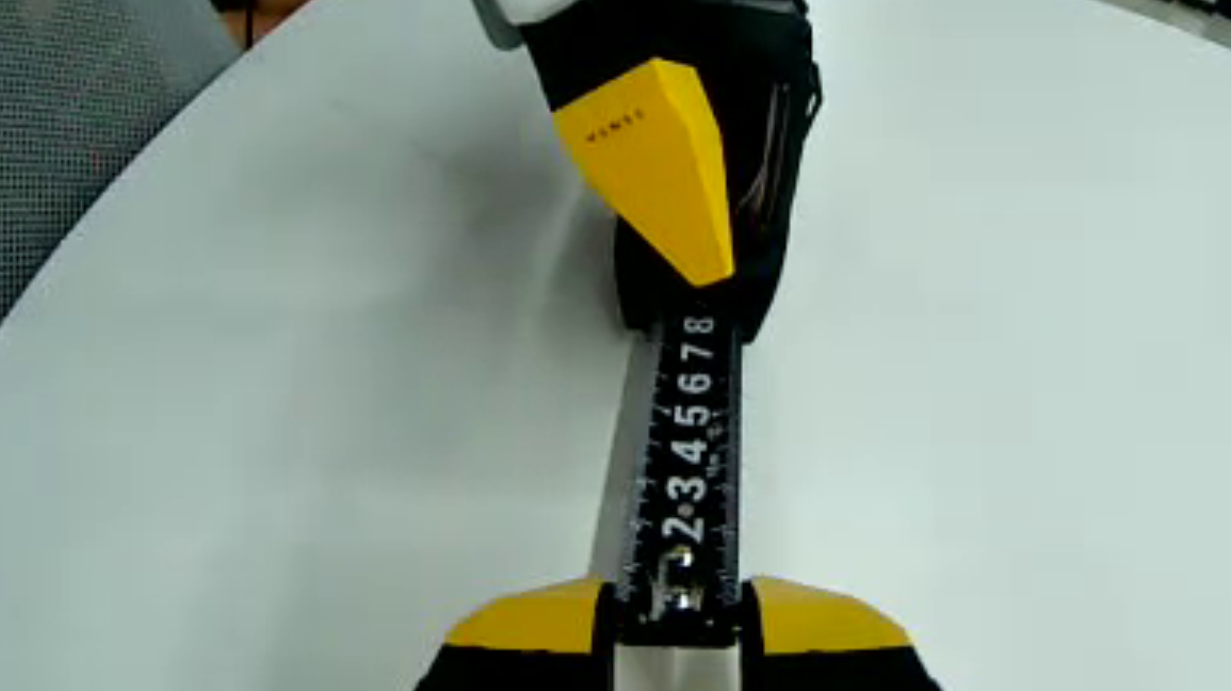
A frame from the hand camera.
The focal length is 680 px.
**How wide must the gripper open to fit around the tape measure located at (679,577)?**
2.1 cm, roughly.

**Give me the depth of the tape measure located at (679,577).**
Looks like 12.0 cm.

